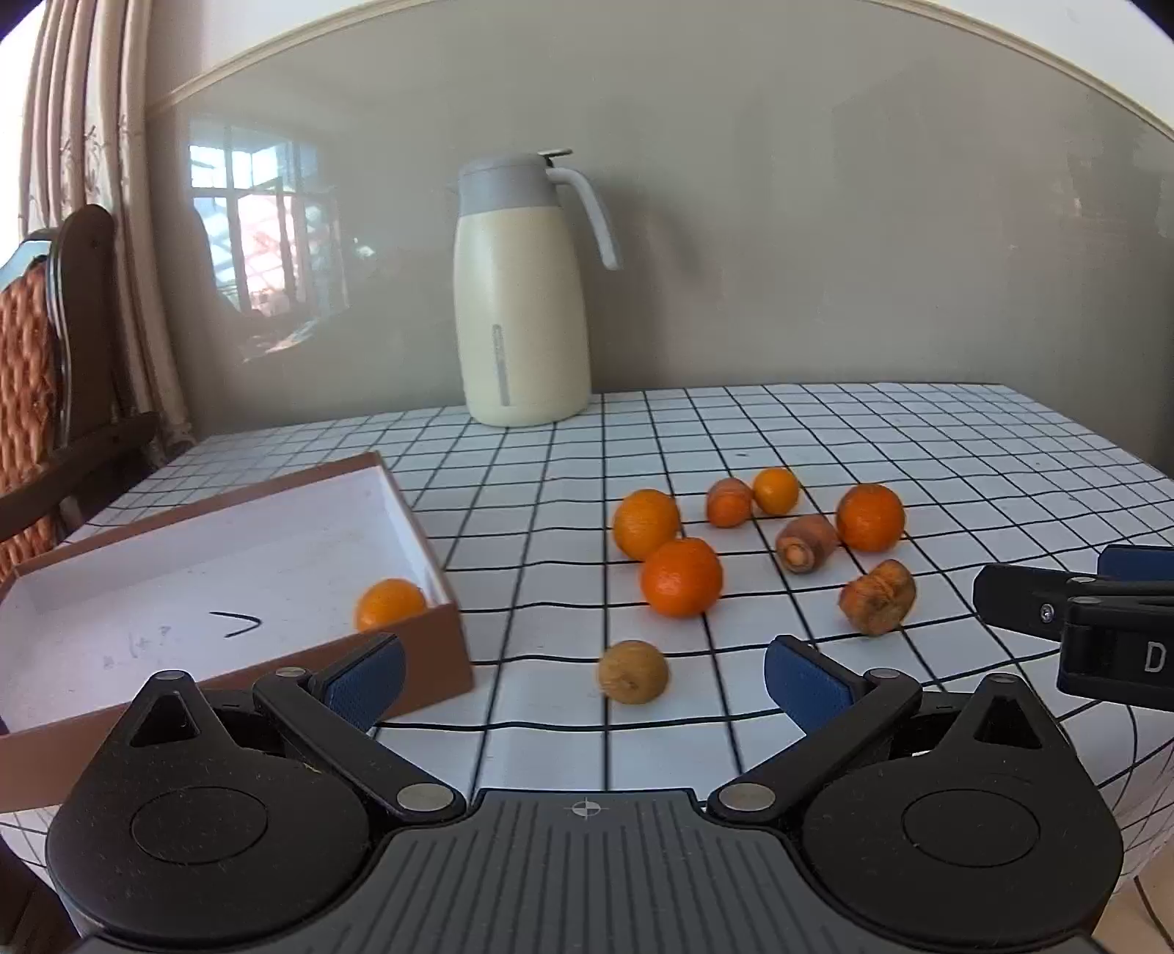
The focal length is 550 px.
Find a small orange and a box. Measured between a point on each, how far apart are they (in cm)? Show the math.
Small orange: at (682, 574), depth ≈ 24.8 cm
Box: at (177, 588), depth ≈ 30.0 cm
Offset across the image ≈ 32.9 cm
Depth offset = 30.0 - 24.8 = 5.2 cm
Total distance = √(offset across the image² + depth offset²) = √(32.9² + 5.2²) = 33.3 cm
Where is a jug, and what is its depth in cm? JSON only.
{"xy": [515, 273], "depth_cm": 48.1}
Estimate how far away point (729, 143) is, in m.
0.530
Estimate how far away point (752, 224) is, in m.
0.572
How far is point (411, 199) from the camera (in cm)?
57.0
